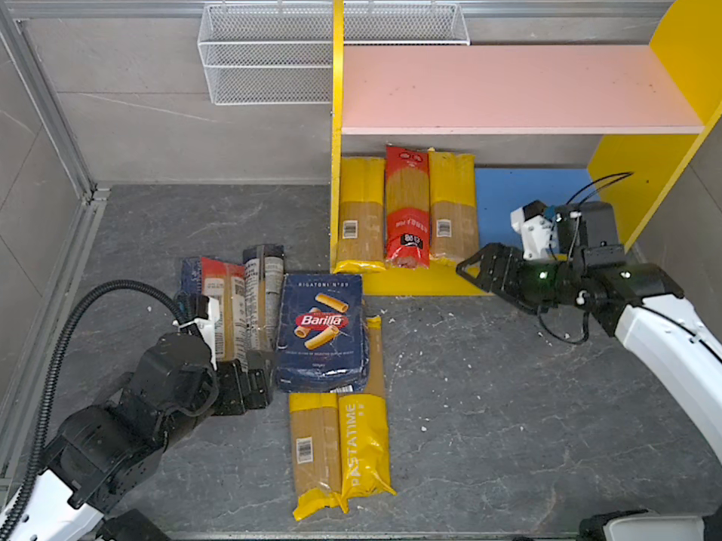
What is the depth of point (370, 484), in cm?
80.5
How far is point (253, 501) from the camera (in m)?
0.819
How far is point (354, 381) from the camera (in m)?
0.870
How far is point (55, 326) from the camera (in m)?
1.027
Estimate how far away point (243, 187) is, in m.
1.224
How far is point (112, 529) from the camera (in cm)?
65.6
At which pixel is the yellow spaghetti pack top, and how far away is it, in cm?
(361, 182), 100.0 cm
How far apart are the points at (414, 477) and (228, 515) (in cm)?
28.3
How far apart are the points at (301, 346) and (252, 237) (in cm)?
33.0
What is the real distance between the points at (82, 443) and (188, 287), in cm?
53.1
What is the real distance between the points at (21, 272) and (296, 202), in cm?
55.2
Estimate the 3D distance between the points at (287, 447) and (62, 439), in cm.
43.3
